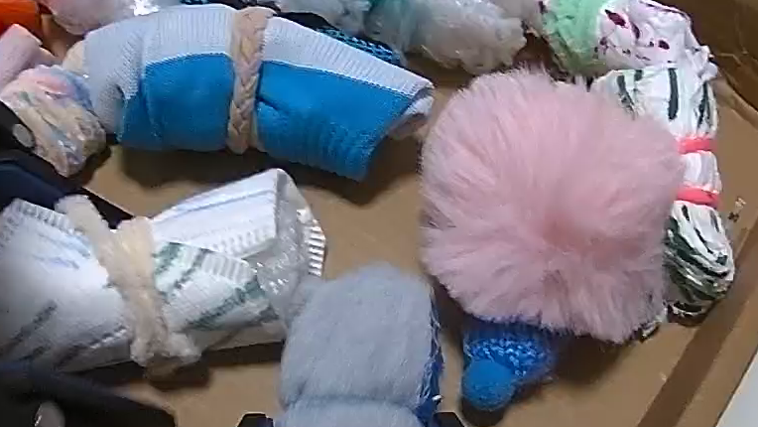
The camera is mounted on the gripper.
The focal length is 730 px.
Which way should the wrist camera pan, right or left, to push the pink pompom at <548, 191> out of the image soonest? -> left
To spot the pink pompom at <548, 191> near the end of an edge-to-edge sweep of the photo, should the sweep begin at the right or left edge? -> left
